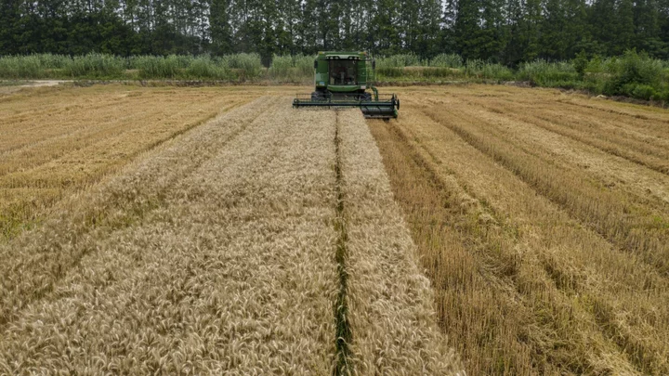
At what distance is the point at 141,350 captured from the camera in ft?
7.21

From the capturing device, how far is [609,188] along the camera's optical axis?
636cm

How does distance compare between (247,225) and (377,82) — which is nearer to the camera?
(247,225)

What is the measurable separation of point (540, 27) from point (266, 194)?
222ft

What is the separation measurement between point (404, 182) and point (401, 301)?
13.3 feet

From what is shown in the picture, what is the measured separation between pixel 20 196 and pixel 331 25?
6350cm

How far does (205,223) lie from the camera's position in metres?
4.32

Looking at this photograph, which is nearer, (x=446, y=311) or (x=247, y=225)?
(x=446, y=311)

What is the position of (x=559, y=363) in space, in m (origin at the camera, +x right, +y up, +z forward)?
(1.48, -1.16, 2.57)

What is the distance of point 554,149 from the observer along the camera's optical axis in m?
8.98

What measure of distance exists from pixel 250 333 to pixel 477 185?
4981 mm

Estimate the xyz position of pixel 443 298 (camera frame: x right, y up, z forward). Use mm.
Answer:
(893, -905, 3195)

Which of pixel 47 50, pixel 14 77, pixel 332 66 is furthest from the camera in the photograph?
pixel 47 50

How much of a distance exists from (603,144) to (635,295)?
307 inches

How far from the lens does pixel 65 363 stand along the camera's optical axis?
6.94 ft

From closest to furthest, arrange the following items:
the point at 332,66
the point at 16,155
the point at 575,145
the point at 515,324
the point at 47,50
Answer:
the point at 515,324 < the point at 16,155 < the point at 575,145 < the point at 332,66 < the point at 47,50

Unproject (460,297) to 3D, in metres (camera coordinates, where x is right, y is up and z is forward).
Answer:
(1.03, -0.90, 3.21)

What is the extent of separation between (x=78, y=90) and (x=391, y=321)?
29.0 metres

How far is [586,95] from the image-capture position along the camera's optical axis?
22.7 m

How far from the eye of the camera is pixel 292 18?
62250mm

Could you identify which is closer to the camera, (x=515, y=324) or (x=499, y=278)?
(x=515, y=324)

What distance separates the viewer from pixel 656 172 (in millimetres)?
7410

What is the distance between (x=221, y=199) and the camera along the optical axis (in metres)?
5.15
